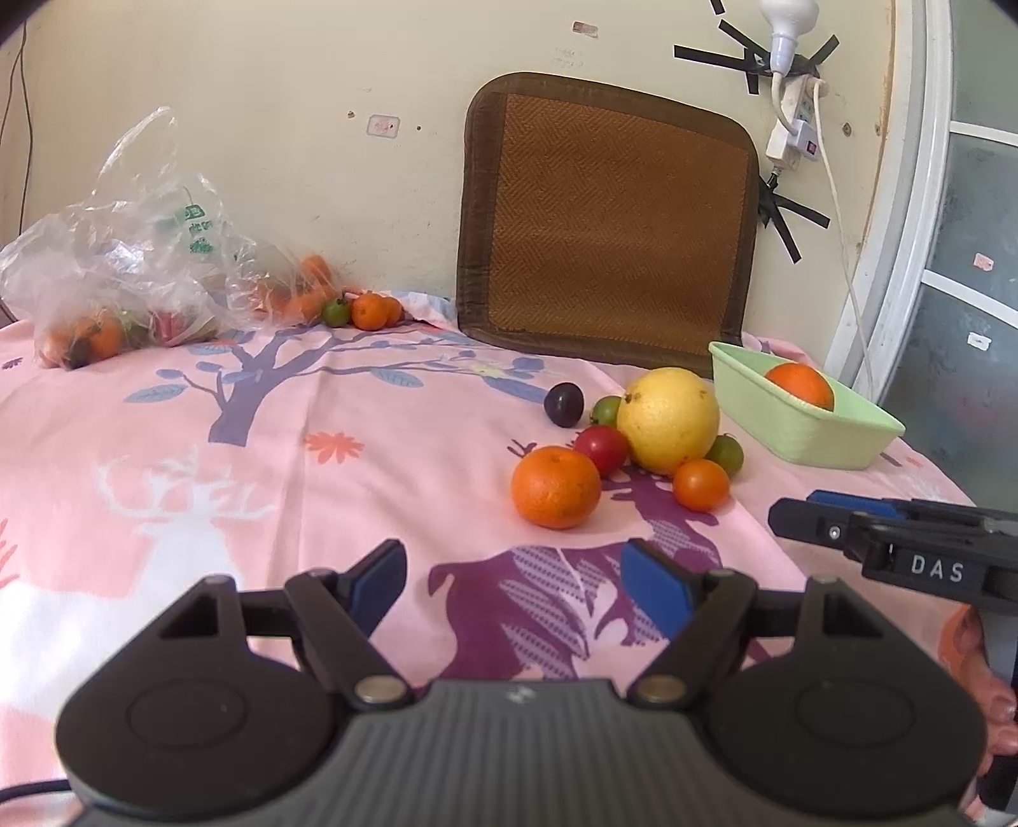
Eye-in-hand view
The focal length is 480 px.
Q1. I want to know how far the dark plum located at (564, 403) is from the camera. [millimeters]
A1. The dark plum located at (564, 403) sits about 309 mm away.

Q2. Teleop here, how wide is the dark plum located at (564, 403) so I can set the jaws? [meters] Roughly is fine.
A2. roughly 0.03 m

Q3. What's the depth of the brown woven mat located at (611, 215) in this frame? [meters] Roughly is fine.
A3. 0.51 m, roughly.

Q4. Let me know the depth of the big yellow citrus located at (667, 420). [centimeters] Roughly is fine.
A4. Depth: 25 cm.

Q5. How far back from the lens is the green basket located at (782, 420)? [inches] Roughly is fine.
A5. 13 in from the camera.

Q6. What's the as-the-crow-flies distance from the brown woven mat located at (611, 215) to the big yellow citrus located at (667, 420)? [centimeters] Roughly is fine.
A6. Around 36 cm, point to point.

